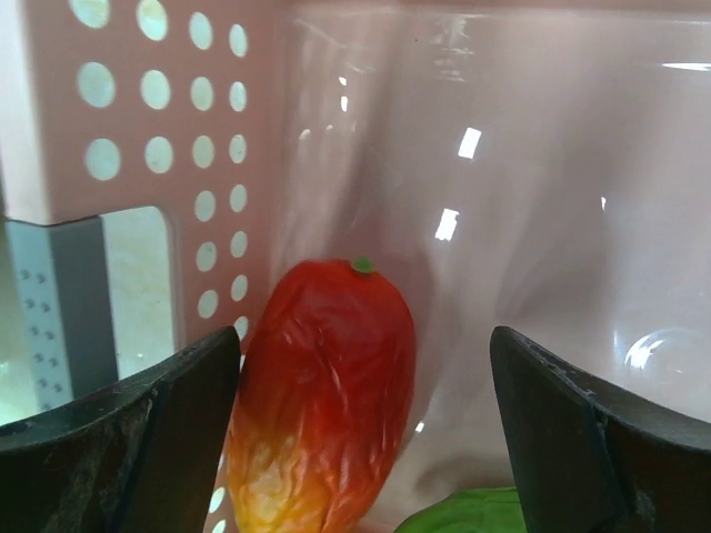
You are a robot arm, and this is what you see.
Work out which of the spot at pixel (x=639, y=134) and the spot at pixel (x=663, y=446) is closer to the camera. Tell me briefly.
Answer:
That's the spot at pixel (x=663, y=446).
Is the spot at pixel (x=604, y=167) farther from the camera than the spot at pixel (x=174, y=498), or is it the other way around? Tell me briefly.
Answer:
That's the spot at pixel (x=604, y=167).
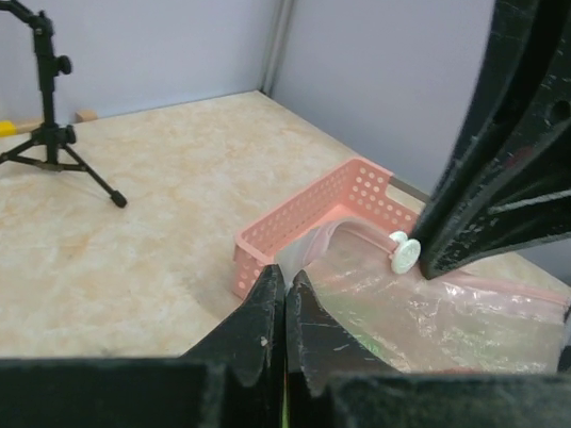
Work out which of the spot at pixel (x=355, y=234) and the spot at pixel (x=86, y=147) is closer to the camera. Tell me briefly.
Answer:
That's the spot at pixel (x=355, y=234).
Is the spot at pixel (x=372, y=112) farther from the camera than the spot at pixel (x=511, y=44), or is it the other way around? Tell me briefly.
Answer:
That's the spot at pixel (x=372, y=112).
